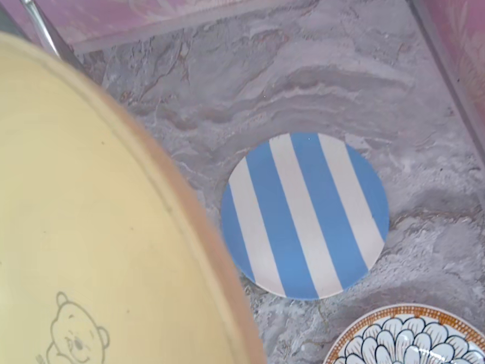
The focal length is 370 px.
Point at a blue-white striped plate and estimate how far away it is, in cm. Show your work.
Location: (305, 198)
Opposite edges: (221, 216), (388, 216)
Span in the image = 388 − 221 = 167 px
Actual span ≈ 20.3 cm
Depth = focal length × actual span ÷ span in the image = 370 × 20.3 ÷ 167 = 45.0 cm
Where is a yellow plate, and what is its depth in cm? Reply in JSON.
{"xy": [76, 342], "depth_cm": 13.9}
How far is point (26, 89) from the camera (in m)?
0.10
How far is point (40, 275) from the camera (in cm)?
14.0
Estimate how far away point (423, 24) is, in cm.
54.6
